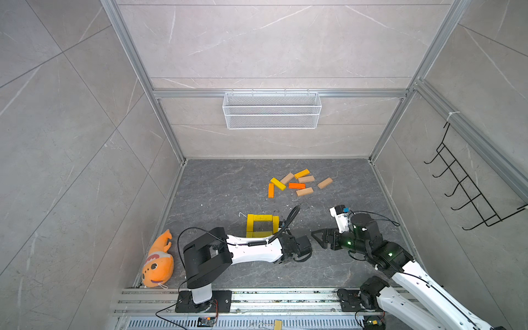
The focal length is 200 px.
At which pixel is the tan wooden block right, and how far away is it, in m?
(322, 184), 1.099 m
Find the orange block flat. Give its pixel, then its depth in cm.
(291, 185), 109.7 cm
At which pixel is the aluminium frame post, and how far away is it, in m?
(119, 22), 0.718 m
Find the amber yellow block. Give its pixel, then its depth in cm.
(305, 172), 115.4 cm
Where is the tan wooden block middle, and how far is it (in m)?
(310, 178), 1.128 m
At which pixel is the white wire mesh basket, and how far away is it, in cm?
(241, 113), 89.8 cm
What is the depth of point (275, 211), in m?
1.005
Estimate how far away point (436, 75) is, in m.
0.812
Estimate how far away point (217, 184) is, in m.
1.109
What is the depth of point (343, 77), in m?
0.895
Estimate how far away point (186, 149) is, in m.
1.223
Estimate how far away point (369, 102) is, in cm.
99.4
